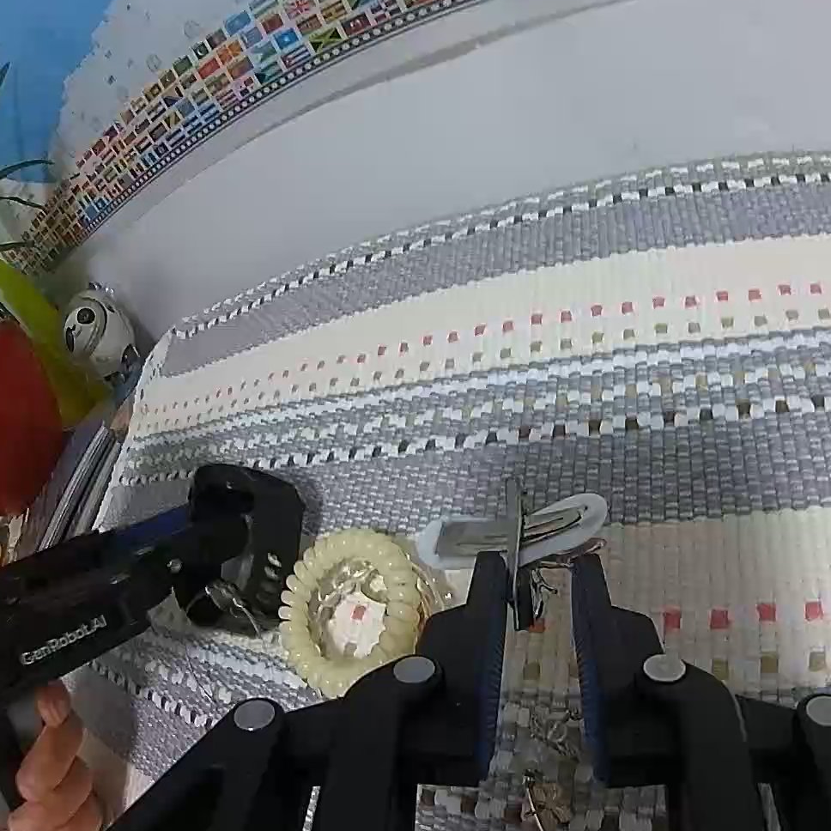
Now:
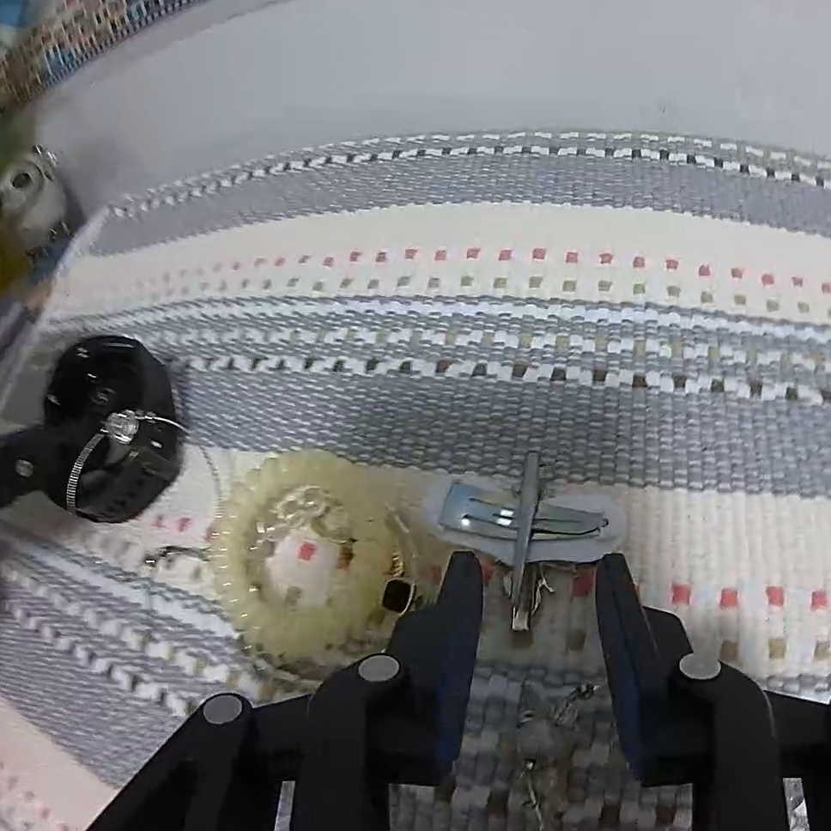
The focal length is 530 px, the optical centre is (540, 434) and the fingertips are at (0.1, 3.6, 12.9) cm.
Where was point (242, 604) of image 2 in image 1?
[304, 658]
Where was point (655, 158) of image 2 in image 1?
[635, 198]
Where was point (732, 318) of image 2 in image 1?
[720, 343]
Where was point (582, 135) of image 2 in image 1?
[567, 192]
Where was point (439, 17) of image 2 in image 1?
[407, 116]
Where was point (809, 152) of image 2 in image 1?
[787, 150]
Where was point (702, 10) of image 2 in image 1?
[637, 44]
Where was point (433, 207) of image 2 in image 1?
[442, 292]
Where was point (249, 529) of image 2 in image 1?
[311, 598]
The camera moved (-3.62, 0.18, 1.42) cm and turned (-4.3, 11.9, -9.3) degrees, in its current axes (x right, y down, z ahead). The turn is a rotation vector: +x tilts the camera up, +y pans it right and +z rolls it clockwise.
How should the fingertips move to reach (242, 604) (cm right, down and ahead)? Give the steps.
Match in image 1: (304, 658)
Lens distortion: large, but it mostly cancels out here
Corrected for the turn = (304, 658) rotated by (4.3, -11.9, 9.3) degrees = (131, 584)
Disparity in x = 131 - 242 = -111 px
Pixels from centre = 131 - 540 = -409 px
Depth = (focal length × move right - pixels from centre × move ahead) / disparity = (530 × (-3.62) - (-409) × 1.42) / (-111) = (-1918.6 - (-580.78)) / (-111) = -1337.82 / (-111) = 12.1 cm
Right of the camera ≈ -8.0 cm
Down from the camera ≈ 4.6 cm
Offset = (right, down, depth) - fingertips = (-8.0, 4.6, 12.1) - (0.1, 3.6, 12.9) = (-8.1, 1.0, -0.8) cm
Between the fingers? no
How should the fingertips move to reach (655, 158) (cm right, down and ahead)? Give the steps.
Match in image 1: (635, 198)
Lens distortion: large, but it mostly cancels out here
Corrected for the turn = (635, 198) rotated by (4.3, -11.9, 9.3) degrees = (566, 165)
Disparity in x = 566 - 655 = -89 px
Pixels from centre = 566 - 540 = 26 px
Depth = (focal length × move right - pixels from centre × move ahead) / disparity = (530 × (-3.62) - 26 × 1.42) / (-89) = (-1918.6 - 36.92) / (-89) = -1955.52 / (-89) = 22.0 cm
Right of the camera ≈ 5.4 cm
Down from the camera ≈ -13.0 cm
Offset = (right, down, depth) - fingertips = (5.4, -13.0, 22.0) - (0.1, 3.6, 12.9) = (5.3, -16.6, 9.1) cm
Between the fingers? no
